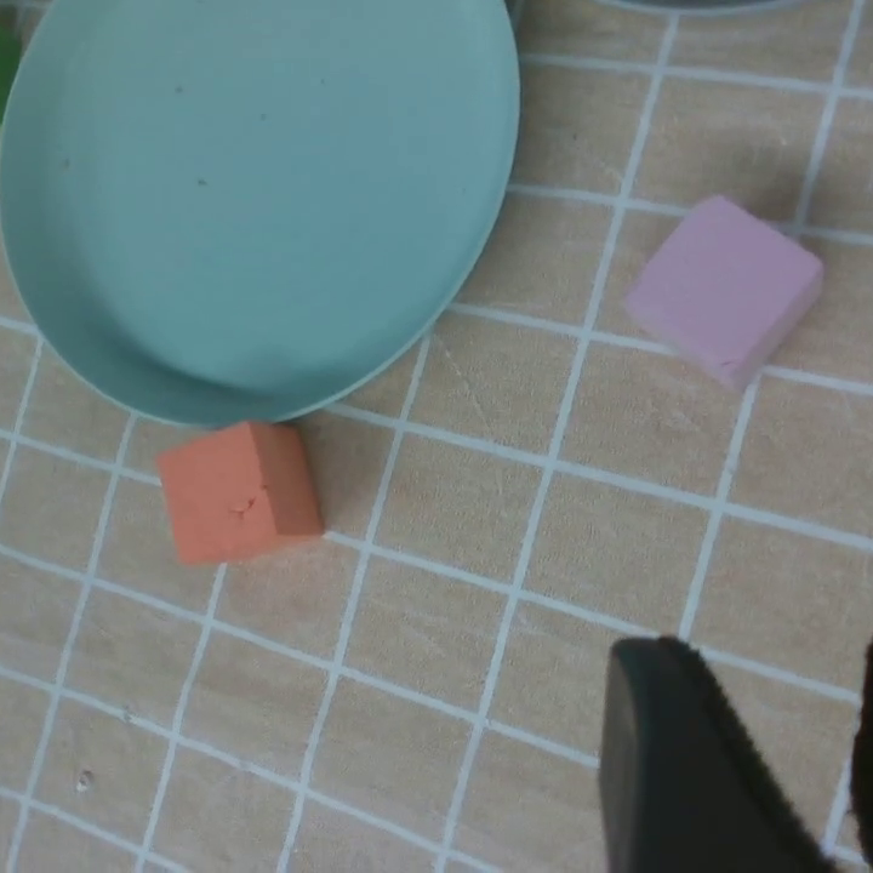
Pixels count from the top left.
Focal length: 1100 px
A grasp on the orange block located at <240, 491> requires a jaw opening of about 0.05 meters.
